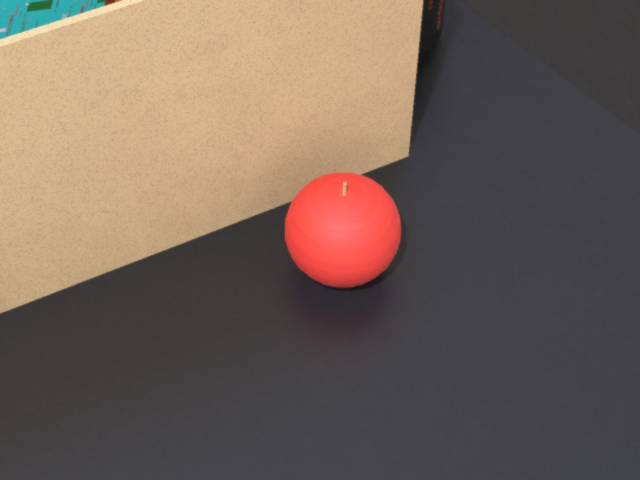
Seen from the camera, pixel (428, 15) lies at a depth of one thousand thirty-two millimetres.
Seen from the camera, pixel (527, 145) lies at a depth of one thousand four millimetres.
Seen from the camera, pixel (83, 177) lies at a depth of eight hundred forty-five millimetres.
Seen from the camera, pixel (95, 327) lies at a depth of eight hundred ninety-one millimetres.
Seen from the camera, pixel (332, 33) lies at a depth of eight hundred sixty-three millimetres.
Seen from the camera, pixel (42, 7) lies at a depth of nine hundred twenty-five millimetres.
